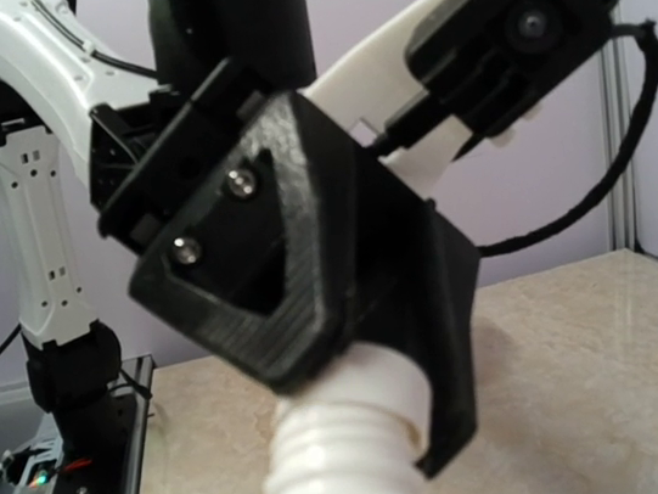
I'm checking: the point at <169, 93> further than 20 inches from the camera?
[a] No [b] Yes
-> [a]
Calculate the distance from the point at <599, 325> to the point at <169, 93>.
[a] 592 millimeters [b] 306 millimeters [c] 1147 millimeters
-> [a]
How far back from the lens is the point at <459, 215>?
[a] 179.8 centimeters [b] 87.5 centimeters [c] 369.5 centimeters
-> [b]
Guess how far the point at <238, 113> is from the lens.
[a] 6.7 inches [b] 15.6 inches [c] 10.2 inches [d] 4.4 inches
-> [a]
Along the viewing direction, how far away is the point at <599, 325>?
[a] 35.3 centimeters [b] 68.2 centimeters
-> [b]
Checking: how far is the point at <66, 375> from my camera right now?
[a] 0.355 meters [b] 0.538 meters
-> [b]
